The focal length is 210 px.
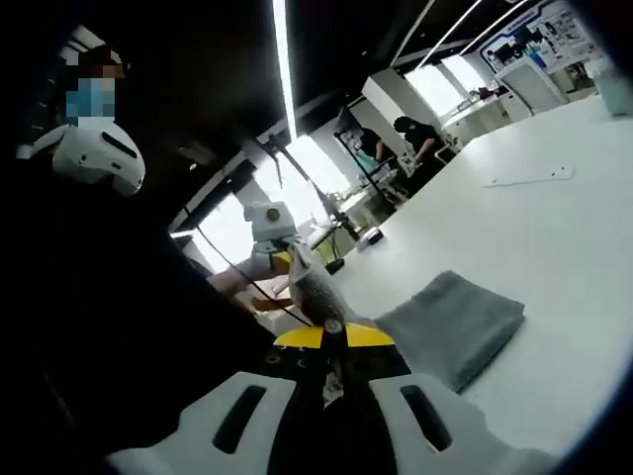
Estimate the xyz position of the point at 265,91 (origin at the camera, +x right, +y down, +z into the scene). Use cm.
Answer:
(-94.9, -209.4, 255.4)

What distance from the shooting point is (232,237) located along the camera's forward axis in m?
4.437

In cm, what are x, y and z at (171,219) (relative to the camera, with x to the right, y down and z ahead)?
(-350.0, -24.3, 370.6)

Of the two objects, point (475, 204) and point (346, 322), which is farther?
point (475, 204)

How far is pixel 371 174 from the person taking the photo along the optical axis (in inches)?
80.45

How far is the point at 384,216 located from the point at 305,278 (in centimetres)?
286.1

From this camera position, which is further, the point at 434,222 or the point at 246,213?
the point at 434,222

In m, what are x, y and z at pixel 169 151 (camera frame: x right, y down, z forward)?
(-2.289, -1.127, 2.212)

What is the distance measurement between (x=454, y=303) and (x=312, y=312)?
0.252 metres

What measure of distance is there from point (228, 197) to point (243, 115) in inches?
86.65

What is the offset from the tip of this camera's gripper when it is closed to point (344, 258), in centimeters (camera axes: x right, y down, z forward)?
(5.6, 6.2, 72.6)

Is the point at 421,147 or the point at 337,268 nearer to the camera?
the point at 337,268

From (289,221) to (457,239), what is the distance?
1.136 ft

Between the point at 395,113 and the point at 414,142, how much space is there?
2.231 metres

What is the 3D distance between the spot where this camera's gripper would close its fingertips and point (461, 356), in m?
0.178

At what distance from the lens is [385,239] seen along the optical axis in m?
0.709

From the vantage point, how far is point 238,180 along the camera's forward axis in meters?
4.398

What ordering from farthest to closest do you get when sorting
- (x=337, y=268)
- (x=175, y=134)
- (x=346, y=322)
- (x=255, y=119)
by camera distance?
1. (x=255, y=119)
2. (x=175, y=134)
3. (x=337, y=268)
4. (x=346, y=322)

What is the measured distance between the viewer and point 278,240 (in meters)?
0.349

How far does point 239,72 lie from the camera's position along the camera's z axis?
74.41 inches

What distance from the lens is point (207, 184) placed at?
12.282 ft

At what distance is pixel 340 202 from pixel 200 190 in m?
2.912

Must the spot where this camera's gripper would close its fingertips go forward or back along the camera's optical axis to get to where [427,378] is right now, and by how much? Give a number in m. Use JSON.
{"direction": "back", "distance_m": 0.076}

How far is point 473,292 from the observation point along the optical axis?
0.243 m

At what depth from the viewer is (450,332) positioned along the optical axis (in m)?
0.218

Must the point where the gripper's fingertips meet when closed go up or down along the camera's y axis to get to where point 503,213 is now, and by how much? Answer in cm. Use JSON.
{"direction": "up", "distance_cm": 9.0}

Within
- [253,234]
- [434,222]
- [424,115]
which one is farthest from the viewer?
[424,115]
